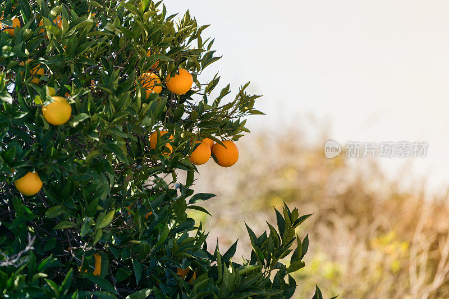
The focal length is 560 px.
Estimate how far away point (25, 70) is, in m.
1.50
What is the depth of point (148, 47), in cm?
165.6
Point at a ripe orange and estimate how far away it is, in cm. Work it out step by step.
Pixel: (57, 111)
Edge pixels: (46, 120), (67, 102)
Size in pixels = sqrt((67 - 46)^2 + (120 - 102)^2) = 28 px
True size ≈ 7.0 cm
Depth = focal length * true size / size in pixels = 560 * 7.0 / 28 = 140.0 cm
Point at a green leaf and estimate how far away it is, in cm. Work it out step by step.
Pixel: (100, 282)
Edge pixels: (83, 272), (118, 293)
Size in pixels = sqrt((118 - 83)^2 + (293 - 272)^2) = 41 px
True size ≈ 10.6 cm
Depth = focal length * true size / size in pixels = 560 * 10.6 / 41 = 144.8 cm
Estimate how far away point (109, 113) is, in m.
1.41
